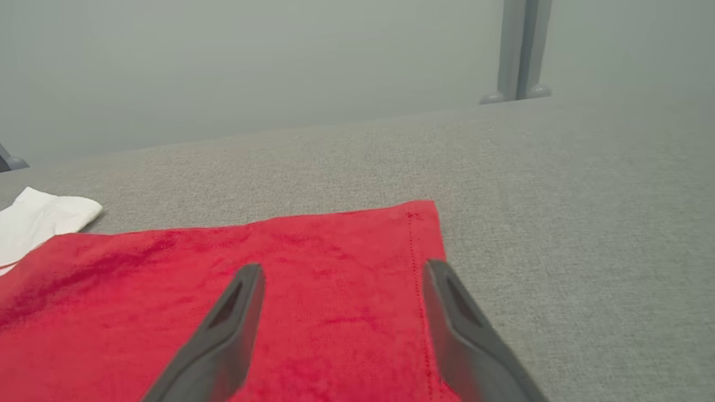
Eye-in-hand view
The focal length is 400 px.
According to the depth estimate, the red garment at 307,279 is 215 millimeters from the camera.
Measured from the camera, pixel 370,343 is 178 millimeters away.
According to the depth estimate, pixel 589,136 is 309 millimeters from the camera.
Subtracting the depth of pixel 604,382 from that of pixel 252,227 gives 91 millimeters.
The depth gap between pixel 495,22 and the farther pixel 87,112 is 120 millimeters.
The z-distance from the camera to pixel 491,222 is 241 millimeters.
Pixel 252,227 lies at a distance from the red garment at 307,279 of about 59 millimeters.
